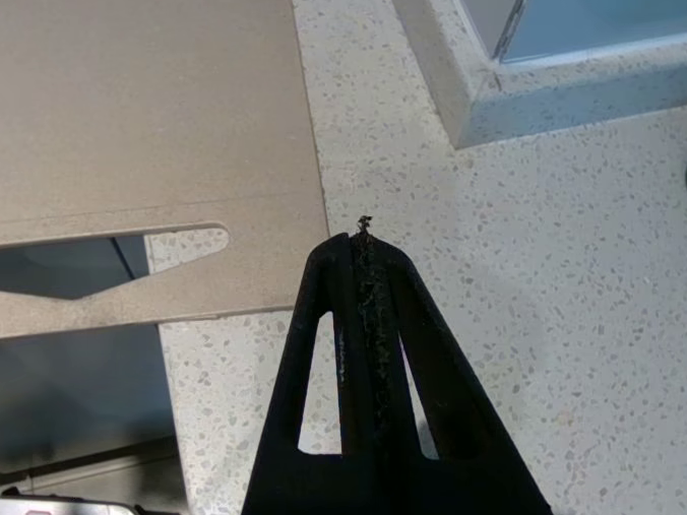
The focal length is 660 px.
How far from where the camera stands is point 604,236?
1.121ft

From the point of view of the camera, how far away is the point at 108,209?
319mm

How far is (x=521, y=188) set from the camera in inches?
13.77

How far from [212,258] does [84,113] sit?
0.111 meters

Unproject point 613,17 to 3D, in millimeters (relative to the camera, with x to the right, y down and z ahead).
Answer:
(126, -113, 324)

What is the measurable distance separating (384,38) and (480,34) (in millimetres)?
69

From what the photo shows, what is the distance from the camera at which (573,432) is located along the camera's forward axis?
29.7 centimetres

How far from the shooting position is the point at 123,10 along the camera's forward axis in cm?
37.6

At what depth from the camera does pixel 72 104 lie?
34.4 cm

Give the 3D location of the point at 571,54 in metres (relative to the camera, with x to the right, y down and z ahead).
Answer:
(0.112, -0.100, 0.339)

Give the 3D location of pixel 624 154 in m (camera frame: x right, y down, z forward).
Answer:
(0.149, -0.054, 0.365)

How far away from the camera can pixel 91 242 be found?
0.314 meters

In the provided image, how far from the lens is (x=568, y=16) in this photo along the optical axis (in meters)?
0.314

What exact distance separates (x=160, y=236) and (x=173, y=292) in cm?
3.1

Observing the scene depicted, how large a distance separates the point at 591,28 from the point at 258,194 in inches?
7.05

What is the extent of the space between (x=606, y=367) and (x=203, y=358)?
0.608 ft

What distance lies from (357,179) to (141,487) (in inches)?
32.70

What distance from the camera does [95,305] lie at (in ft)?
0.977
